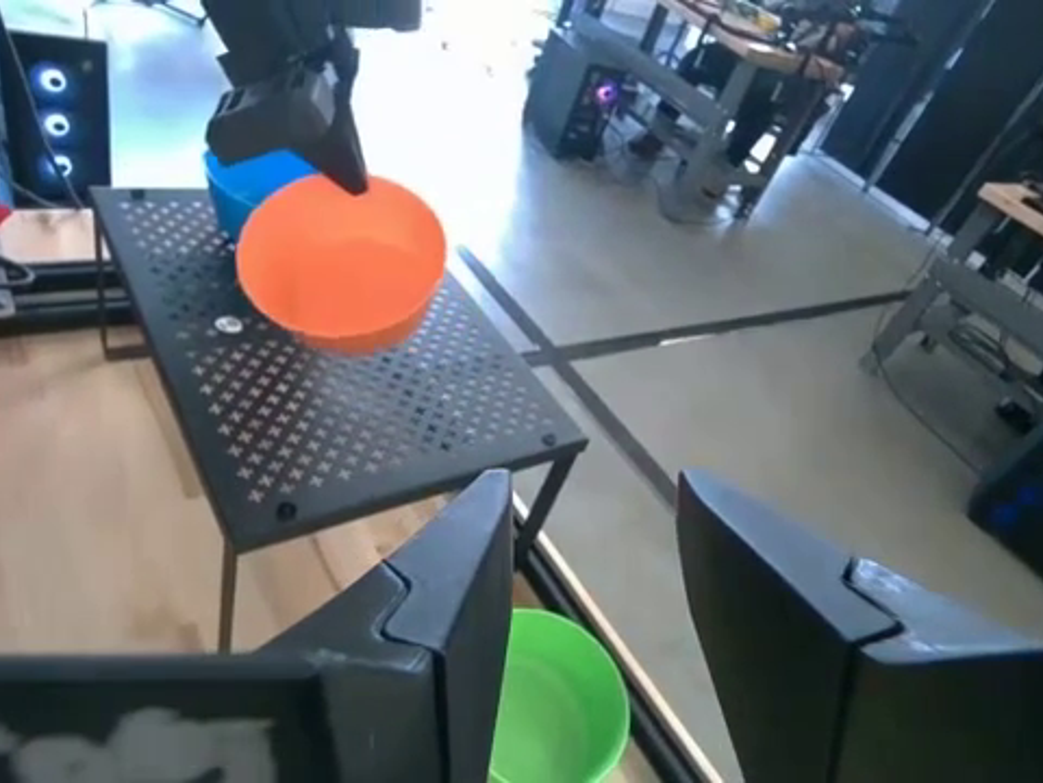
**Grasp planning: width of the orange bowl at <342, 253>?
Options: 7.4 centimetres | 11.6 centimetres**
11.6 centimetres

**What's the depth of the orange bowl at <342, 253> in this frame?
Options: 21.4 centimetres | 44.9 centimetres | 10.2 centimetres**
44.9 centimetres

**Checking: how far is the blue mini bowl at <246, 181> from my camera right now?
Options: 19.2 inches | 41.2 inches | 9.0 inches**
19.2 inches

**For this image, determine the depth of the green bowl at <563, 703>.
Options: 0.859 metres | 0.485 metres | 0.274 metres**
0.485 metres

